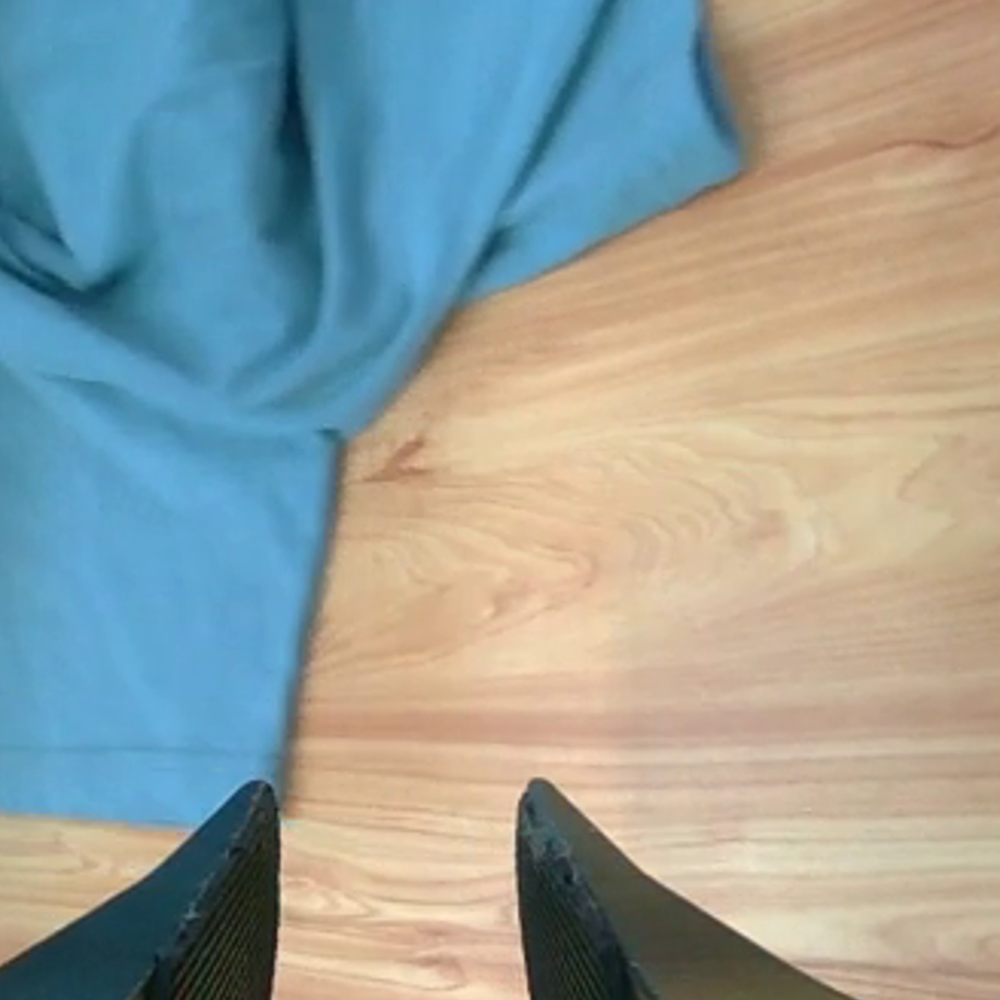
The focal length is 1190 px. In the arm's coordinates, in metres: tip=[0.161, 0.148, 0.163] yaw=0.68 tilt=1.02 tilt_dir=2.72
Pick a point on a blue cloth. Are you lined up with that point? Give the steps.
Blue cloth: at (187, 187)
Going straight down, the gripper lands at: (803, 756)
Offset right in the picture ~ -0.166 m
Offset up in the picture ~ 0.161 m
Picture right, in the arm's axes = (cos(yaw), sin(yaw)) = (cos(0.68), sin(0.68)) = (0.778, 0.629)
Picture up, in the arm's axes = (-sin(yaw), cos(yaw)) = (-0.629, 0.778)
Move = offset right * picture right + offset up * picture up = -0.166 * (0.778, 0.629) + 0.161 * (-0.629, 0.778) = (-0.230, 0.021) m
New position = tip + move = (0.161, 0.148) + (-0.230, 0.021) = (-0.069, 0.169) m
Distance to move = sqrt((-0.230)**2 + 0.021**2) = 0.231 m
Lined up (within 0.02 m)? 0.231 >= 0.02, so no
